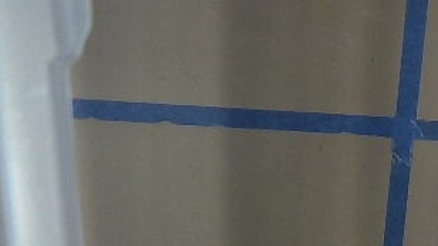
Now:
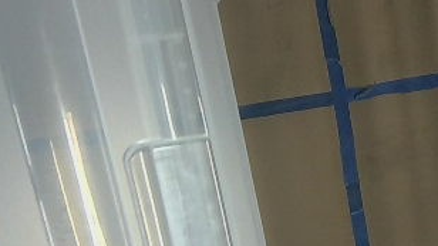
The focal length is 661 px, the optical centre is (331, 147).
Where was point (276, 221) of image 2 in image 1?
out of view
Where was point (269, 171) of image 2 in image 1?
out of view
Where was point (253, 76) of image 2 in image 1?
out of view
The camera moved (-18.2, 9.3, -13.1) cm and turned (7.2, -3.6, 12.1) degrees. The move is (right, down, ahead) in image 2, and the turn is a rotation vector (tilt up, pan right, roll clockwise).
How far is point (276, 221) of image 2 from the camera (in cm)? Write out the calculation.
Match in image 1: out of view, so can't triangulate
Estimated depth ~ 47.2 cm
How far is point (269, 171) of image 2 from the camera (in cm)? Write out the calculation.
Match in image 1: out of view, so can't triangulate
Estimated depth ~ 46.5 cm
